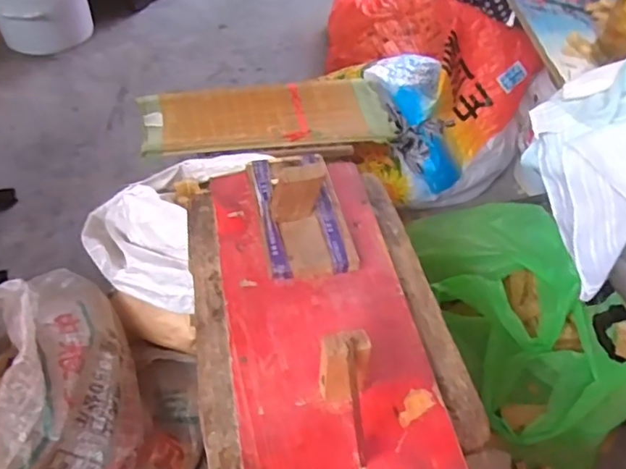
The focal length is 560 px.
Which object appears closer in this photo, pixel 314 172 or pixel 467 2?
pixel 314 172

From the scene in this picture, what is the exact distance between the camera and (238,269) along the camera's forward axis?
1.814ft

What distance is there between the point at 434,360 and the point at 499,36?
0.859m

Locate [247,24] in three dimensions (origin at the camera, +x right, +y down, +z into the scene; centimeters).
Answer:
(-20.6, -66.1, 177.4)

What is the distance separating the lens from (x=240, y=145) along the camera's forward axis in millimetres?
978

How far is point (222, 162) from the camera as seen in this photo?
88.9 cm

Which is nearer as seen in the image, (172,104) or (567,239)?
(567,239)

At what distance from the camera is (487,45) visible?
1.147 m

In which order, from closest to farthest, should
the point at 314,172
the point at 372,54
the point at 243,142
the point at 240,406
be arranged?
the point at 240,406, the point at 314,172, the point at 243,142, the point at 372,54

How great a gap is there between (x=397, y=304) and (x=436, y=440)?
13.0 centimetres

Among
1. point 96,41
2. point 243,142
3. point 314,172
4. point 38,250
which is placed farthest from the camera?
point 96,41

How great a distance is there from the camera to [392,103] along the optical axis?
1.152 metres

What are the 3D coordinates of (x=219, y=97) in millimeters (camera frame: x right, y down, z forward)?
(-176, -260, 1072)

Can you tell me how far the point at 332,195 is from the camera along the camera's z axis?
0.599 metres

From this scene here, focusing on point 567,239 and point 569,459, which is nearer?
point 567,239

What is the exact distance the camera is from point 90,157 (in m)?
1.285

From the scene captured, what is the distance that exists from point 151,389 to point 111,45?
3.594ft

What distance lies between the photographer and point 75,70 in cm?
152.1

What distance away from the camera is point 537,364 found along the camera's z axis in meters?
0.836

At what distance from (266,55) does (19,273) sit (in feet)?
3.044

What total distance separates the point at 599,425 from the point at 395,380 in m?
0.512

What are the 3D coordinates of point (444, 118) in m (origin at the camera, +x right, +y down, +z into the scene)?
(0.273, -0.242, 1.171)

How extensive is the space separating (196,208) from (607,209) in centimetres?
45.1
